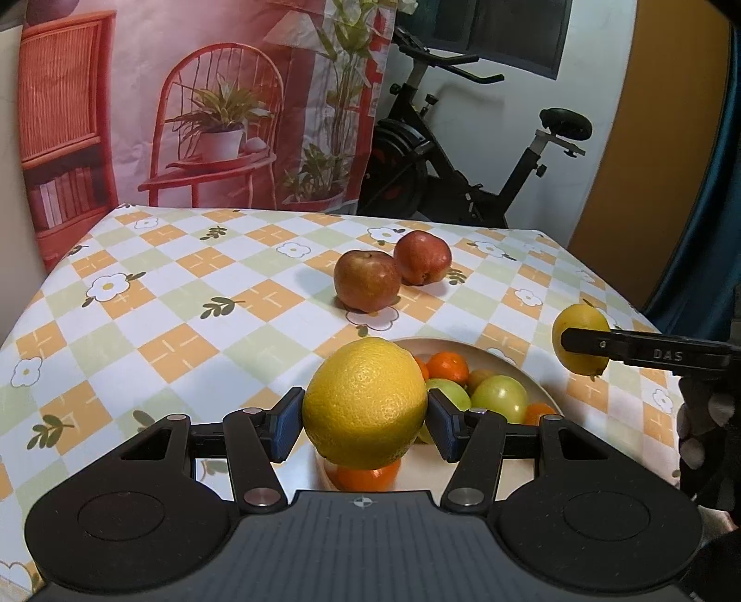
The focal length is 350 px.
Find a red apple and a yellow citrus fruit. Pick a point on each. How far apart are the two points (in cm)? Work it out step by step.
Red apple: pixel (423, 255), depth ≈ 38.4 cm
Yellow citrus fruit: pixel (366, 398), depth ≈ 12.7 cm
Offset across the image ≈ 11.6 cm
Depth offset = 38.4 - 12.7 = 25.7 cm
Distance = √(offset across the image² + depth offset²) = √(11.6² + 25.7²) = 28.2 cm
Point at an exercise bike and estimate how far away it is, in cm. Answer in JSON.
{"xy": [394, 184], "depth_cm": 144.4}
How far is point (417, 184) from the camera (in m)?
1.395
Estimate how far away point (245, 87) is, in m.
0.751
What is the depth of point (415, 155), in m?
1.315
